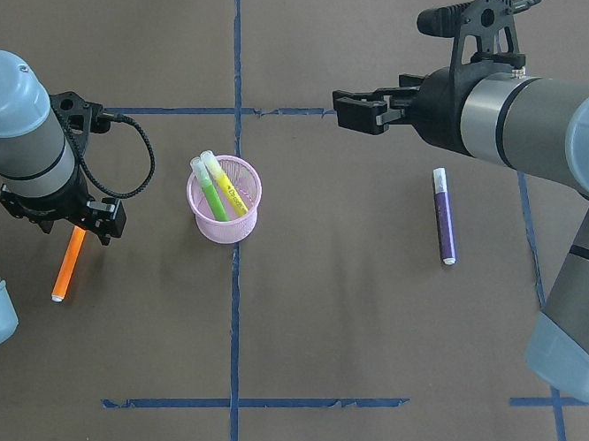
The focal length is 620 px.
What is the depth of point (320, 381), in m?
0.765
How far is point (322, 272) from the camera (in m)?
0.814
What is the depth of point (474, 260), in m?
0.824
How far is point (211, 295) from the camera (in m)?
0.798
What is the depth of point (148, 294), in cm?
80.3
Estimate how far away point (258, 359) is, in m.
0.777
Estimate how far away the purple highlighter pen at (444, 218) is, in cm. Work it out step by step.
Edges: (439, 169), (449, 266)
Physical span: about 13.5 cm
Apparent span = sqrt((449 - 439)^2 + (266 - 169)^2) = 98 px
Depth = focal length * physical span / apparent span = 620 * 13.5 / 98 = 85.4 cm
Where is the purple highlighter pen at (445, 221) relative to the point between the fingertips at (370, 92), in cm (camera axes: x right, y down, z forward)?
13.0, 15.1, 15.2
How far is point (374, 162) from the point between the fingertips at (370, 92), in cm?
20.7
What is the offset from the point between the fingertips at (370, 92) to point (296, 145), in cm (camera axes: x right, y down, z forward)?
-6.6, 4.5, 20.6
